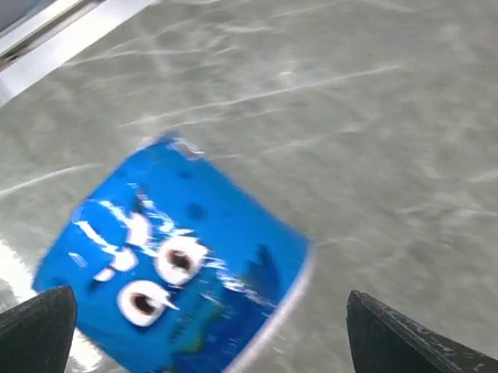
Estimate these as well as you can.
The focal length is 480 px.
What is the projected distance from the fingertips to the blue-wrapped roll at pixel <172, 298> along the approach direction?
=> Looks like 0.032 m.
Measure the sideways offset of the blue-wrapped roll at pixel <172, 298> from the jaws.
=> I'd say 0.019 m to the left.
